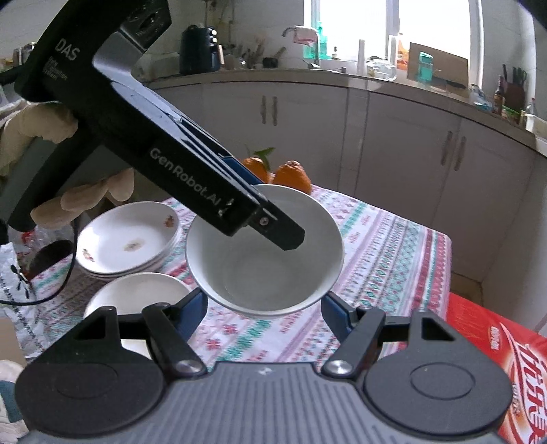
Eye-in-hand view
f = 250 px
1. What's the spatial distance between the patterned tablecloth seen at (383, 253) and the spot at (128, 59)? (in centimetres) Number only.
41.9
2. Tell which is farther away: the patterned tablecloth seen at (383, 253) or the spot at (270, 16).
spot at (270, 16)
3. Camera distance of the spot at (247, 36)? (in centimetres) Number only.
135.5
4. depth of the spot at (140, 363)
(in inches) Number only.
2.1
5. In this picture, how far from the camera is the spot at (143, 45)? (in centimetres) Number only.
11.8
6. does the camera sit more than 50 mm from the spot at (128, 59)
yes
